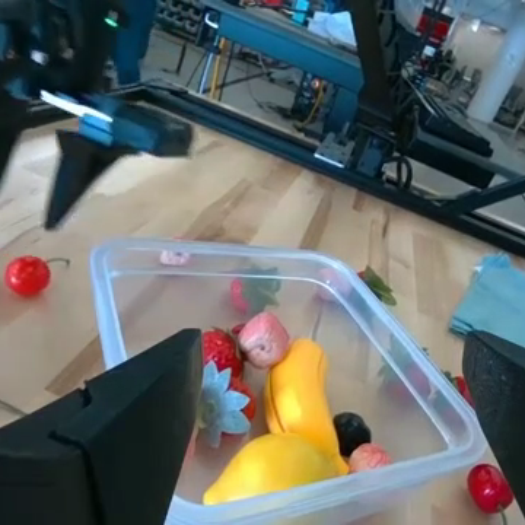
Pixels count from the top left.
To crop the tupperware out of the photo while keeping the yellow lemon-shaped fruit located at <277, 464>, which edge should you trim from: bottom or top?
top
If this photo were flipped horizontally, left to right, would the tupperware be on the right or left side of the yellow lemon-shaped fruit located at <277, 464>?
right
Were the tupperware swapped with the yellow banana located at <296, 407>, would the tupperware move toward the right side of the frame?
yes
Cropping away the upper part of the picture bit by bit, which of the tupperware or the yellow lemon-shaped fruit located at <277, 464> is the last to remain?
the yellow lemon-shaped fruit
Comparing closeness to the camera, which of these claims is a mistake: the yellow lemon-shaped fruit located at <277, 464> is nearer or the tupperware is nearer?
the tupperware is nearer
